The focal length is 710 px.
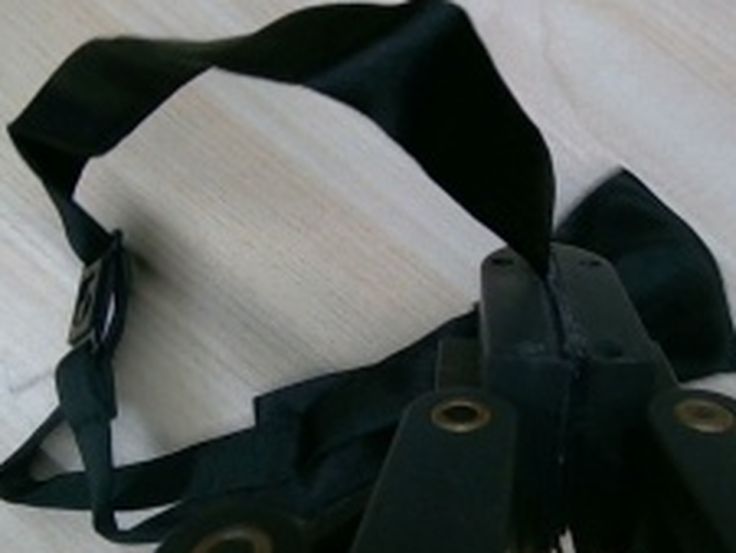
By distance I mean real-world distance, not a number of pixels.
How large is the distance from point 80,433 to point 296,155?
2.92 inches

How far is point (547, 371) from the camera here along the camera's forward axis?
78mm

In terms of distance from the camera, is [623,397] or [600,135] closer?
[623,397]

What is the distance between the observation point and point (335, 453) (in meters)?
0.144

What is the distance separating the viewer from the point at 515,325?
85 millimetres

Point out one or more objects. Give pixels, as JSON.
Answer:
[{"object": "black bow tie", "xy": [410, 63]}]

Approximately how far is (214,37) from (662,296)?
4.75 inches

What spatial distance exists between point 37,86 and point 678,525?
0.170 metres

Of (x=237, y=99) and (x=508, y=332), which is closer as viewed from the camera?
(x=508, y=332)

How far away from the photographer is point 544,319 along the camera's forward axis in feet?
0.284

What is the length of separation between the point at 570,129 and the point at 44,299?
0.124 m

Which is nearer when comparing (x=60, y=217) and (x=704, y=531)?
(x=704, y=531)

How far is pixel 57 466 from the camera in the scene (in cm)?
16.1

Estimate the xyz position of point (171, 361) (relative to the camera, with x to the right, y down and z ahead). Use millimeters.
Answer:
(-41, 18, 162)

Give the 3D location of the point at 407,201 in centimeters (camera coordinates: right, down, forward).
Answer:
(0.9, -1.7, 16.3)

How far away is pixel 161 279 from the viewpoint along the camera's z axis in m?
0.165

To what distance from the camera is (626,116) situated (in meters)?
0.161

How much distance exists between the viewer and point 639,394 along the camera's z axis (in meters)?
0.076
